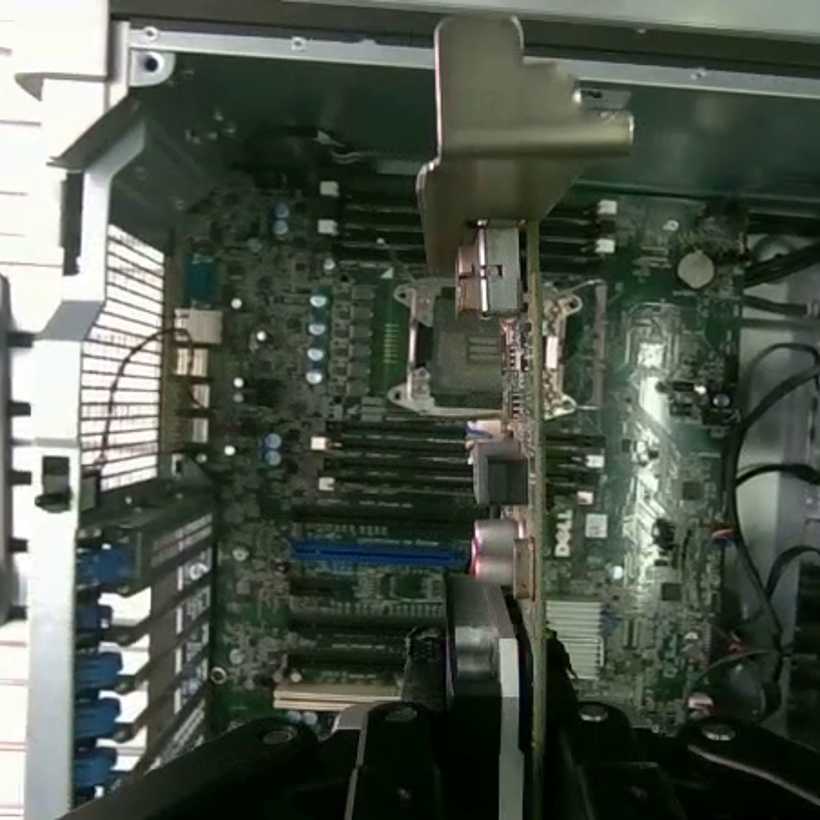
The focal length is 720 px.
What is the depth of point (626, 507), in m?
0.401
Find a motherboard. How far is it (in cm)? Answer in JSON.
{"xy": [352, 381], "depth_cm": 38.9}
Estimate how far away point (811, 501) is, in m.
0.416
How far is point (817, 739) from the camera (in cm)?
34.2
